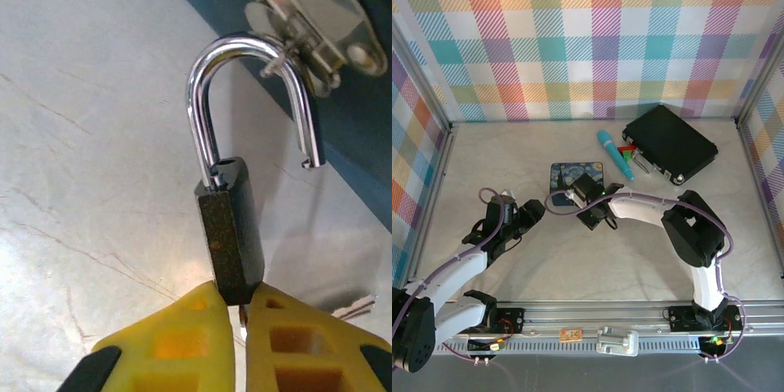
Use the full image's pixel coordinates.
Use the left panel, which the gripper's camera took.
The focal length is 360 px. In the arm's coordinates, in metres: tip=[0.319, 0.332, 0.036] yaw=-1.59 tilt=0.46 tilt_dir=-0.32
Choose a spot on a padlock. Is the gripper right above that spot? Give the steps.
Padlock: at (231, 241)
Going straight down, the gripper lands at: (229, 282)
Error right in the picture ≈ -0.003 m
Error up in the picture ≈ 0.020 m
Picture right, in the arm's axes = (cos(yaw), sin(yaw)) = (cos(-1.59), sin(-1.59)) = (-0.019, -1.000)
Picture up, in the arm's axes = (-sin(yaw), cos(yaw)) = (1.000, -0.019)
Move = error right · picture right + error up · picture up = -0.003 · (-0.019, -1.000) + 0.020 · (1.000, -0.019) = (0.020, 0.003) m
Target = tip + move = (0.319, 0.332) + (0.020, 0.003) = (0.339, 0.335) m
Length of the move = √(0.020² + 0.003²) = 0.02022 m
Lined up (within 0.02 m)? 0.02022 ≥ 0.02, so no
